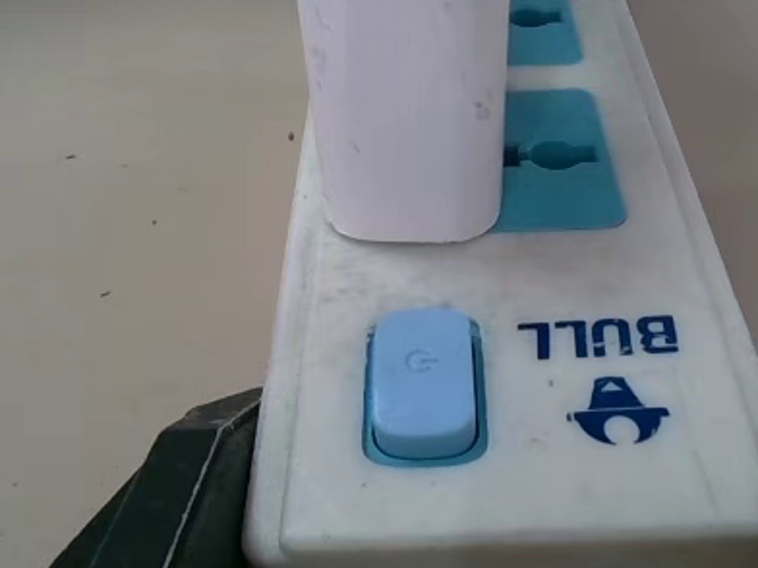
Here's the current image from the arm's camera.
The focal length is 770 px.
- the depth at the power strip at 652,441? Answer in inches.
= 3.0
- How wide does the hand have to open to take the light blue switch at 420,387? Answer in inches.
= 0.5
